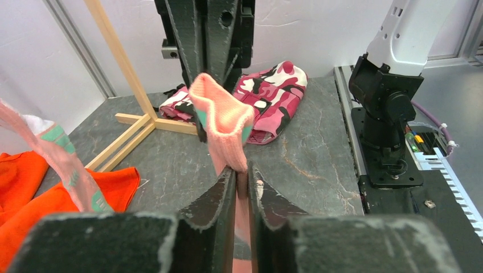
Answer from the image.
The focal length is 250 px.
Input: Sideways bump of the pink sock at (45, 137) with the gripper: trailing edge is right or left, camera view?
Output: right
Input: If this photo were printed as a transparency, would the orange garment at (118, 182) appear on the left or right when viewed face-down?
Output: right
